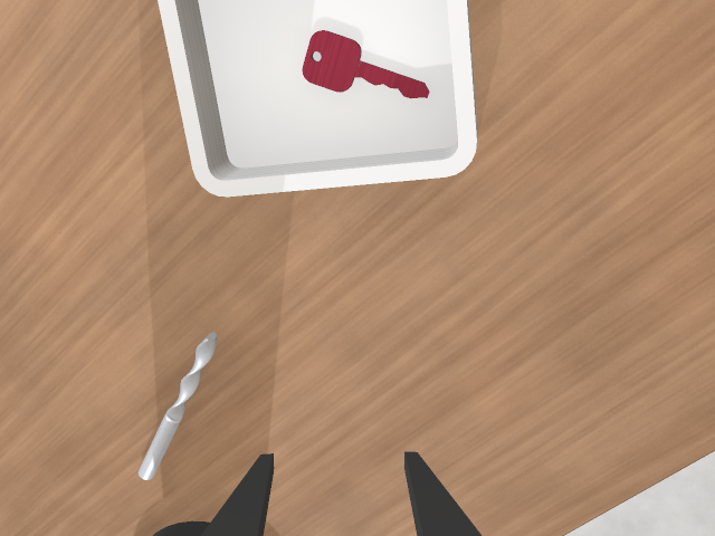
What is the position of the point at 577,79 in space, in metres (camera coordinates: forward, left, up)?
(0.270, -0.083, 0.071)

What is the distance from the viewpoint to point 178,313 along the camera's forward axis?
33.5 cm

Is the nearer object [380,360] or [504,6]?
[504,6]

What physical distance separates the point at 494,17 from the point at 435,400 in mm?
168

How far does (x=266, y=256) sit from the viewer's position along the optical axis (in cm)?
31.7

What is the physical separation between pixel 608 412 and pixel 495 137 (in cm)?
13.3

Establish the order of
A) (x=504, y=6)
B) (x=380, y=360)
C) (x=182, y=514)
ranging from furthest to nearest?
(x=182, y=514) > (x=380, y=360) > (x=504, y=6)

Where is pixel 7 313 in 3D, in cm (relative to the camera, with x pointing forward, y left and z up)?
(35.1, 17.5, -2.3)

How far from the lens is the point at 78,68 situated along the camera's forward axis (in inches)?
11.86

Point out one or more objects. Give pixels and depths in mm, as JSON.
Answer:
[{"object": "key", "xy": [350, 67], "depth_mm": 276}, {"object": "tray", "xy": [307, 123], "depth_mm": 290}]

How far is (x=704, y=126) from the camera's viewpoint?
0.882 feet

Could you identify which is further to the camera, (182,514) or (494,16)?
(182,514)

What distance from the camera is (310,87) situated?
0.285 metres

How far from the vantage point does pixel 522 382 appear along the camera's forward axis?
31.8 cm

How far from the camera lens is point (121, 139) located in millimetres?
309

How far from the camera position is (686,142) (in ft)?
0.891

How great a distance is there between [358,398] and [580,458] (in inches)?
4.14

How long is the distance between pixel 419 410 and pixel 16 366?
0.681 feet
